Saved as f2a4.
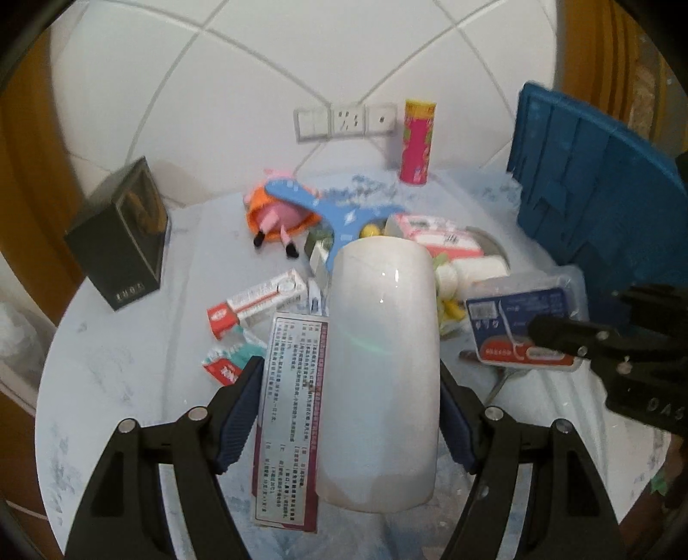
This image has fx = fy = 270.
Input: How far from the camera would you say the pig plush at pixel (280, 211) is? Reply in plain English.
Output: About 0.396 m from the camera.
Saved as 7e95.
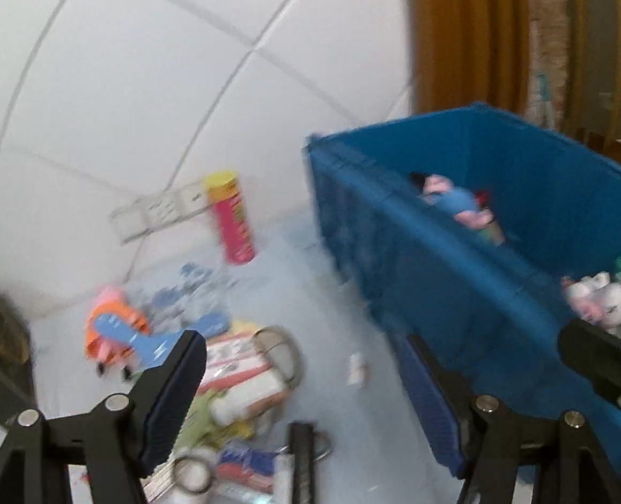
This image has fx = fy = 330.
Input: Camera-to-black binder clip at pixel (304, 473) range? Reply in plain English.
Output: Looks like 0.339 m.
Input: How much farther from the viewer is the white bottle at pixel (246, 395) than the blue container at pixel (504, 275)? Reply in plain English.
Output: About 0.175 m.
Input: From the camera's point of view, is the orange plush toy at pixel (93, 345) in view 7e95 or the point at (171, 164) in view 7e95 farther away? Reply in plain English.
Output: That would be the point at (171, 164) in view 7e95.
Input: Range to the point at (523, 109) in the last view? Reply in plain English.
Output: Looks like 0.886 m.
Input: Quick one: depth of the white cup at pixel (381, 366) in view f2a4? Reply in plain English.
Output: Looks like 0.081 m.
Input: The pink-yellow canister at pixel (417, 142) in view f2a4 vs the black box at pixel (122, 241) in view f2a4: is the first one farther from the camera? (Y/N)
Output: Y.
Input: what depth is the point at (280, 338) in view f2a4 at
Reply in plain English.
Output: It's roughly 0.112 m from the lens.
